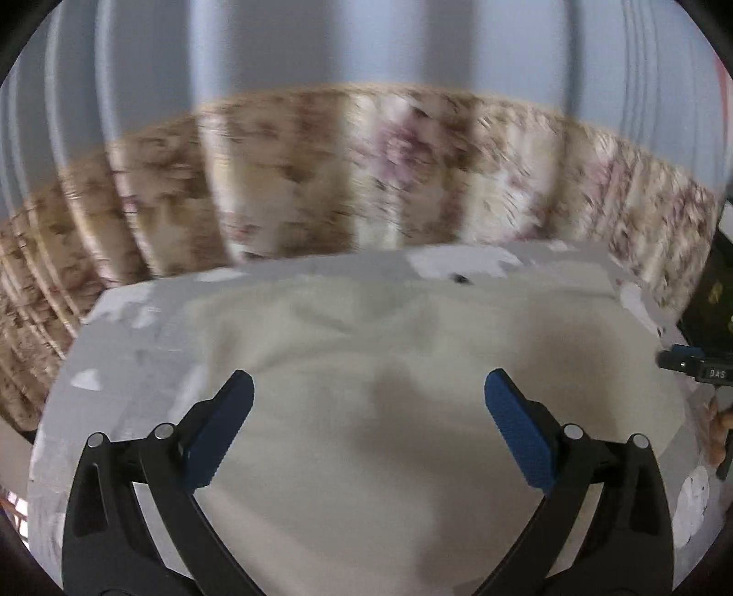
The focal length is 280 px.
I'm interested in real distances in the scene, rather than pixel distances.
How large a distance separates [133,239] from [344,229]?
1.401 ft

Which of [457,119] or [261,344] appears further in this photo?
[457,119]

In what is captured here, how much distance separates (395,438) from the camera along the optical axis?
0.21 metres

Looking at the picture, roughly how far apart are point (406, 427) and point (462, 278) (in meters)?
0.22

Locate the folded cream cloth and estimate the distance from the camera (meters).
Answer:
(390, 366), 0.264 meters

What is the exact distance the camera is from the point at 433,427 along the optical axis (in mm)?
214

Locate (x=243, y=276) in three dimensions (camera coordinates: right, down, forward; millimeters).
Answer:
(-178, -26, 383)

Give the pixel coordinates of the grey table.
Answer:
(114, 366)

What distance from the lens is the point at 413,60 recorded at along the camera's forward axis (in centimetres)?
28.7

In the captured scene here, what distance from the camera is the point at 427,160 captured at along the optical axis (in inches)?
15.48

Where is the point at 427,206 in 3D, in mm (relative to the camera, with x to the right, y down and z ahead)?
(103, -149, 456)

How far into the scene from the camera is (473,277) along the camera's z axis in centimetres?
36.7

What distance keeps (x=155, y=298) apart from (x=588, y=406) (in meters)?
0.58

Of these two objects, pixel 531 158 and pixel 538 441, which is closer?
pixel 538 441

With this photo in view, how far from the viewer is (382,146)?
0.39m

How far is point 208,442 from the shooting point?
6.9 cm

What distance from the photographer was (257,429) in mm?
214

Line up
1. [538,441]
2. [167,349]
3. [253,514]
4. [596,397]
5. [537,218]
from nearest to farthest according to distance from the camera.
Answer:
[538,441] → [253,514] → [596,397] → [167,349] → [537,218]

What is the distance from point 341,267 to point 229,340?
0.18 m
